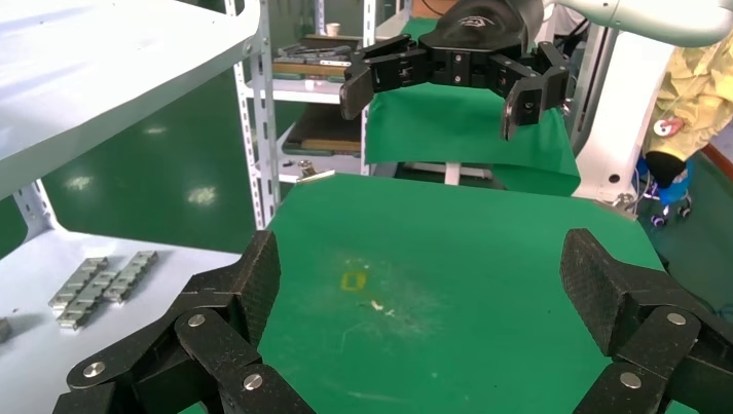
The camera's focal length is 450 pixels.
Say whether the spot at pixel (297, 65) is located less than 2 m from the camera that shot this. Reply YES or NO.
YES
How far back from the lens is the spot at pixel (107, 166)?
approx. 2.25 m
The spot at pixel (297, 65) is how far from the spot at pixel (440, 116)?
approx. 0.49 m
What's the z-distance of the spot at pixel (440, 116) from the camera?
approx. 1.26 m
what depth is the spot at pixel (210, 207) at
approx. 1.98 m
